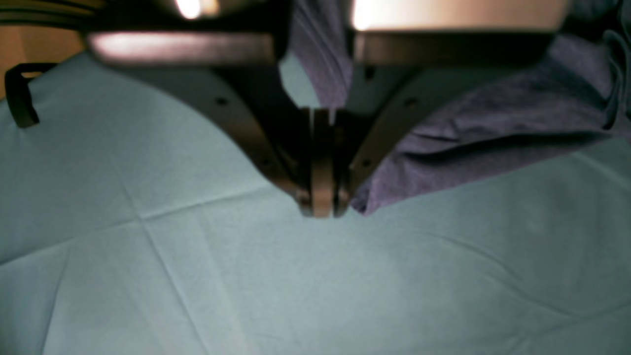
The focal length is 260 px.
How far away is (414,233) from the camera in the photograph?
27.8 cm

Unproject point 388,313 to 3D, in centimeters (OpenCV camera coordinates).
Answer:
(8.3, 15.7, 30.9)

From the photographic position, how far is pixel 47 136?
0.275m

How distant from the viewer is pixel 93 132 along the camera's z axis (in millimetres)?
270

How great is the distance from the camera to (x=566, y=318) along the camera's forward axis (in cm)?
29.4

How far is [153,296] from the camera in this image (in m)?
0.326

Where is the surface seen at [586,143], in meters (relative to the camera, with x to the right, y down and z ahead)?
(0.229, -0.030, 0.224)

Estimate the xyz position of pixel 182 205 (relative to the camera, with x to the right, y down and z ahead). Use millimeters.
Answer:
(-146, 30, 288)

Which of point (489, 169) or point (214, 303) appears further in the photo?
point (214, 303)

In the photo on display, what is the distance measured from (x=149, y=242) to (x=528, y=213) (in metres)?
0.401

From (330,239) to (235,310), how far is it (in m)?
0.152

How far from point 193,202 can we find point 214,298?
0.123 metres

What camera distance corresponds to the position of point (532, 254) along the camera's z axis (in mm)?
274

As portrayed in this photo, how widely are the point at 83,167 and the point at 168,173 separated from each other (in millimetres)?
92

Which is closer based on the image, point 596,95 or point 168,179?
point 596,95

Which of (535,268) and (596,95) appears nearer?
(596,95)

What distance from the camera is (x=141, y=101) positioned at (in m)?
0.258

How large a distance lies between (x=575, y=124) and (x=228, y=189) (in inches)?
12.52

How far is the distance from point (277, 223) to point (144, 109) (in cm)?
17.3

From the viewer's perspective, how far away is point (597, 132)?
0.225m

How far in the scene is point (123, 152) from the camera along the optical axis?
275 millimetres
